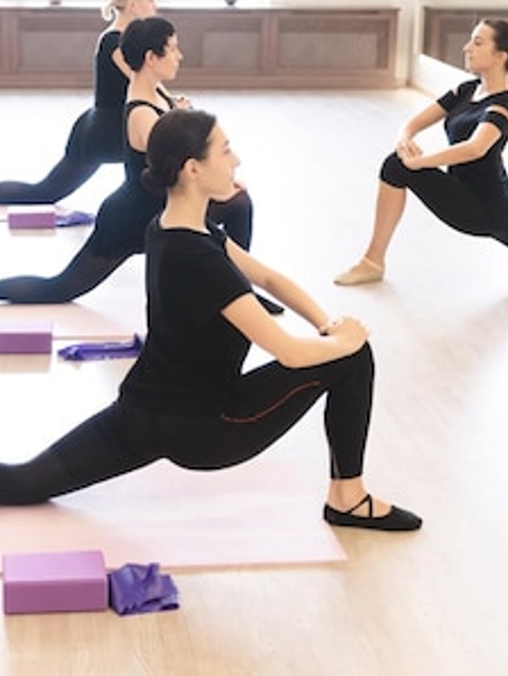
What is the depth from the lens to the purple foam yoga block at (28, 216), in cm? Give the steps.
Edge pixels: (6, 218), (56, 217)
Physical size parallel to the image plane ≈ 20.7 cm
Size in the image = √((56 - 6)² + (218 - 217)²) = 50 px
Focal length ≈ 1520 px
Distance = focal length · physical size / size in the image = 1520 · 20.7 / 50 = 629.3 cm
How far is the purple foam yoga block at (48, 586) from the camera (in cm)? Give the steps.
Edge pixels: (2, 584), (107, 580)
Physical size parallel to the image plane ≈ 20.7 cm
Size in the image = √((107 - 2)² + (584 - 580)²) = 105 px
Distance = focal length · physical size / size in the image = 1520 · 20.7 / 105 = 299.7 cm
